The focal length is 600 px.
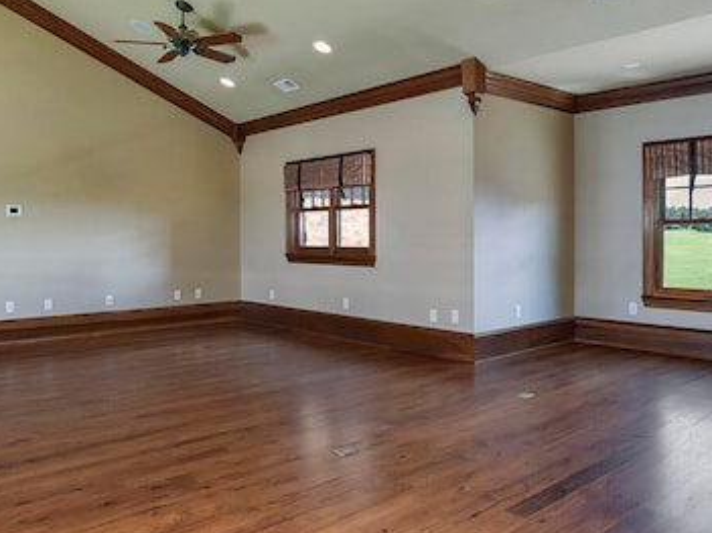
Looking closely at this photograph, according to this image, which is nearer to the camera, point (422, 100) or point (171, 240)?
point (422, 100)

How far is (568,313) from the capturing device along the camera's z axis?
7.11 metres

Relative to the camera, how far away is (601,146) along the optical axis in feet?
22.6

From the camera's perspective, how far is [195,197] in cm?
844

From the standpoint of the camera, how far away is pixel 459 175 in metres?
5.97

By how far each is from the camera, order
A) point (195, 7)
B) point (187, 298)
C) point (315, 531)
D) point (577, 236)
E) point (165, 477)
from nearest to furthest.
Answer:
point (315, 531)
point (165, 477)
point (195, 7)
point (577, 236)
point (187, 298)

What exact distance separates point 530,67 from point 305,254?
3.61m

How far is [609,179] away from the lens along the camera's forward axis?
6865 mm

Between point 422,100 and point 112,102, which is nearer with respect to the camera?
point 422,100

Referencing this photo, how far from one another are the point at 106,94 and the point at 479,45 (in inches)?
189

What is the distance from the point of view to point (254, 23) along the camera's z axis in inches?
237

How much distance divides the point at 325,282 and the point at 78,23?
433 cm

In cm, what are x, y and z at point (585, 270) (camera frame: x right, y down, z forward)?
(266, 3, 708)

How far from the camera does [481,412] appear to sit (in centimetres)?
437

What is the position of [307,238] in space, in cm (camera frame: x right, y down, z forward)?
(-65, -39, 796)

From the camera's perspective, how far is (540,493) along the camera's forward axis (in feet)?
9.89

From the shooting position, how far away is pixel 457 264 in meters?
6.05

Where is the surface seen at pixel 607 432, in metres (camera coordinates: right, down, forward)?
(1.59, 1.04, 3.92)

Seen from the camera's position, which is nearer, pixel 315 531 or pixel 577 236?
pixel 315 531

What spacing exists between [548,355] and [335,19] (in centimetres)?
398

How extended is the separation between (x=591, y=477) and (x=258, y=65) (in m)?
5.58

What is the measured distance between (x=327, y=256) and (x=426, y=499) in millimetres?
4802

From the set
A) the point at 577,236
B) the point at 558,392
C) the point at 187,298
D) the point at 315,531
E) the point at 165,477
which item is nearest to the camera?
the point at 315,531
